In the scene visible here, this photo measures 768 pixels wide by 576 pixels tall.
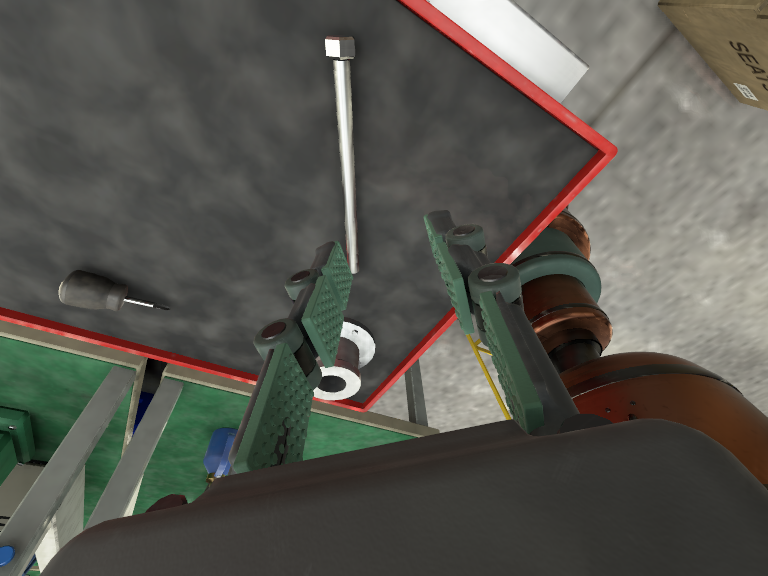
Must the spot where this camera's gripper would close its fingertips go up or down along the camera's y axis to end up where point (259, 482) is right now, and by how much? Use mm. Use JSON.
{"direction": "down", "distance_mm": 43}

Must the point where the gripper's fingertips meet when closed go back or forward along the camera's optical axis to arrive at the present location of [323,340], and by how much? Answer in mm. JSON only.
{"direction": "back", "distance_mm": 41}

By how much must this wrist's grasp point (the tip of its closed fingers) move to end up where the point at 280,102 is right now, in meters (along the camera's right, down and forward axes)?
(-0.080, -0.129, 0.092)

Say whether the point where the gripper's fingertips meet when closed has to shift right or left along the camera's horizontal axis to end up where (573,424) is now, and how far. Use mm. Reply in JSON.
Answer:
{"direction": "right", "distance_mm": 26}

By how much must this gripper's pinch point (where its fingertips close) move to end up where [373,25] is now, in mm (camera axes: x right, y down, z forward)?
(-9, -166, 64)

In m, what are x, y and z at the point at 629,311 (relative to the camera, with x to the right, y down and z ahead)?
(1.294, 0.124, 1.821)

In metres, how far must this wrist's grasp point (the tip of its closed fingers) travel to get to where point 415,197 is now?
0.166

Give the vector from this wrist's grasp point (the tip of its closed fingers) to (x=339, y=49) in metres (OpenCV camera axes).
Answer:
(-0.031, -0.144, 0.055)

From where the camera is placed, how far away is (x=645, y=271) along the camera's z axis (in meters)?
1.645

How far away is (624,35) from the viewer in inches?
40.85

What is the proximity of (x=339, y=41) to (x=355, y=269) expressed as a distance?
19.2 centimetres

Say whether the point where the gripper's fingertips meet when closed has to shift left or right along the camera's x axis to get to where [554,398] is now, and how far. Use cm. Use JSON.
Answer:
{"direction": "right", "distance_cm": 3.4}

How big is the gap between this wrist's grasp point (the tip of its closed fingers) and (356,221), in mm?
161

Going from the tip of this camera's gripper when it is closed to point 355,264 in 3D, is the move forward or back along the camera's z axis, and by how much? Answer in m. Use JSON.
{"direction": "forward", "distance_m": 0.180}

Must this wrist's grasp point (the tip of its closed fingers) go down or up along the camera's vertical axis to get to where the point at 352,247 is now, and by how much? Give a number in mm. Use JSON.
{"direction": "up", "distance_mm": 28}

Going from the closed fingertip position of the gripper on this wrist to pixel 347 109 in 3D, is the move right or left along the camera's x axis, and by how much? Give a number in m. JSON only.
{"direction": "left", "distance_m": 0.029}

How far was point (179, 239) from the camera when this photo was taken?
0.336 m

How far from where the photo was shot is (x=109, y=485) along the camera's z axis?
554mm
